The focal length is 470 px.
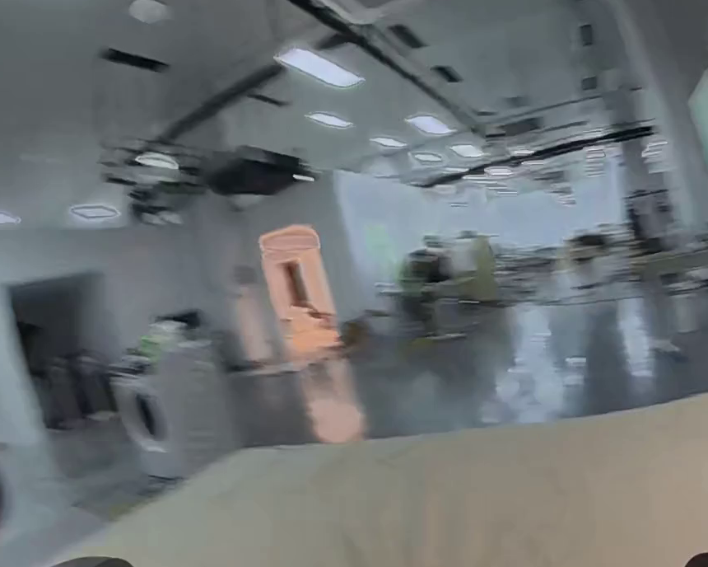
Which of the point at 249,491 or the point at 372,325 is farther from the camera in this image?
the point at 372,325

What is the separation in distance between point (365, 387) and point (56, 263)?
5.626 m

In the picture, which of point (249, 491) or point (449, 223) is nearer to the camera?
point (249, 491)

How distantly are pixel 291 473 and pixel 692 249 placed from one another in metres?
2.996

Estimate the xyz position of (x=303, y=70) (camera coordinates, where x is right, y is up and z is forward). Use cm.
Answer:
(-60.3, 237.0, 490.3)

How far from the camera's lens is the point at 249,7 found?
225.17 inches

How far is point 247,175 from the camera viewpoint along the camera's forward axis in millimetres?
7682

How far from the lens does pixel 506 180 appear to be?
728.2cm

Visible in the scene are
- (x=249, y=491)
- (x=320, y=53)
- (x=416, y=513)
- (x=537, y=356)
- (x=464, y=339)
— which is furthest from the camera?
(x=464, y=339)

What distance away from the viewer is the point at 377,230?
309.55 inches

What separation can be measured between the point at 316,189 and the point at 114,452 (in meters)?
5.283

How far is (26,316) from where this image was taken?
20.113ft

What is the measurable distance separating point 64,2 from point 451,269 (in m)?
6.888

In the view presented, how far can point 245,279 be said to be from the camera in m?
8.418

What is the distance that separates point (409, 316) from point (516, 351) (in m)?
2.850

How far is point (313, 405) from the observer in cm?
448.8

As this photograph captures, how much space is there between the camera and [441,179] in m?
7.805

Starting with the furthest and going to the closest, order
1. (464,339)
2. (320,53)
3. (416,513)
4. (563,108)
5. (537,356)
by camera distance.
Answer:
(563,108) → (464,339) → (320,53) → (537,356) → (416,513)

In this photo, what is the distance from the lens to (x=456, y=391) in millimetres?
3665

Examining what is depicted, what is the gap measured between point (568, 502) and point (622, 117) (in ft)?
24.926

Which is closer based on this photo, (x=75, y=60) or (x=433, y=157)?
(x=75, y=60)

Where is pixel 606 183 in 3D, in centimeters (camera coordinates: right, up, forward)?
(389.7, 166.6, 653.7)

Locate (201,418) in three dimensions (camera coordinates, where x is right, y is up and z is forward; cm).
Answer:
(-103.5, -87.0, 293.9)
